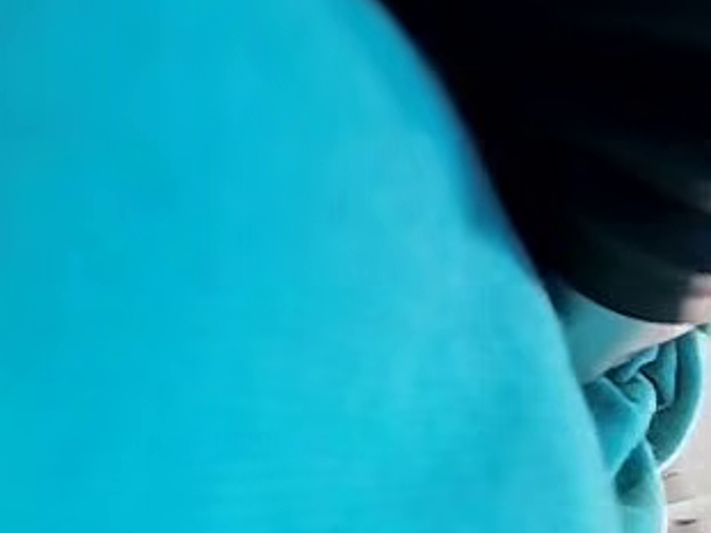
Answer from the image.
how far away is the surface at (129, 424) from the camera in this shot
A rough figure will do.

2 inches.

Find the distance between the surface at (156, 161) and the camera. A rough figure will do.

2 inches.

Need depth of the surface at (200, 209) from the camera. A rough figure will do.

2 inches.

Let me check the distance from the surface at (156, 161) to the surface at (314, 422). A rough figure will do.

1 inch.

Find the depth of the surface at (314, 422). A rough figure will do.

2 inches.

Tell me the distance between the camera and the surface at (234, 440). A rough figure will do.

2 inches.

